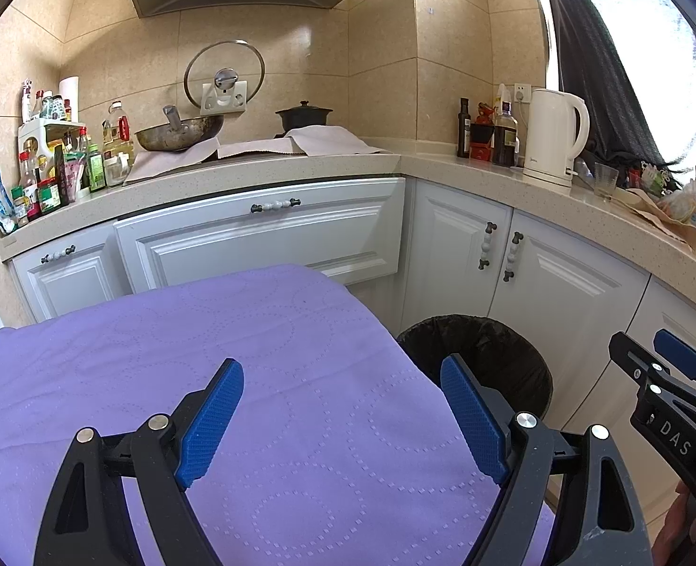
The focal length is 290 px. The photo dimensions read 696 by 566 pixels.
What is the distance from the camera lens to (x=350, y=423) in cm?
23.9

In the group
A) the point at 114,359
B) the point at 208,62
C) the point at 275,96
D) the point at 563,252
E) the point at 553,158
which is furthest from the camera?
the point at 275,96

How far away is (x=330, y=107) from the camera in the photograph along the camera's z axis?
3.823 ft

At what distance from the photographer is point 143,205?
0.527 metres

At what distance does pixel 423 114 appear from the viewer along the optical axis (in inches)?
33.79

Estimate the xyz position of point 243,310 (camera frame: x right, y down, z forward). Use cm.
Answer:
(-14.9, 3.9, 39.4)

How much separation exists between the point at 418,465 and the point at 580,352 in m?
0.502

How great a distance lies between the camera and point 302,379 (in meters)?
0.286

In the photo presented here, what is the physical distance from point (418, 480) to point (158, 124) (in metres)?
1.324

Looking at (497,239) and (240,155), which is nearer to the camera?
(497,239)

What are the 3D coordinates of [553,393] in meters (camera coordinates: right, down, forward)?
(0.487, 0.257, 0.520)

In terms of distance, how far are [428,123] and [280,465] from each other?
104.3cm

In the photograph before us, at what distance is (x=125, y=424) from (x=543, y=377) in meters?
0.560

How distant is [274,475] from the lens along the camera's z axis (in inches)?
7.46

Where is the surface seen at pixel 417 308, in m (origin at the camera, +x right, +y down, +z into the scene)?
(0.233, 0.084, 0.953)

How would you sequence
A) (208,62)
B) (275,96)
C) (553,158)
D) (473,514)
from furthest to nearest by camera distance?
(275,96)
(208,62)
(553,158)
(473,514)

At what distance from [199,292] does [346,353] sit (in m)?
0.269

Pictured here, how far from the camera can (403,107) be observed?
35.29 inches

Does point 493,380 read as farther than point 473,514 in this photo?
Yes

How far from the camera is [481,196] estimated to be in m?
0.615

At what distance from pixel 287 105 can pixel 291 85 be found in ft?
0.327

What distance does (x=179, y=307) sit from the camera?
39.0cm

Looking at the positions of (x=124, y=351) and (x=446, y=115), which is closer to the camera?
(x=124, y=351)
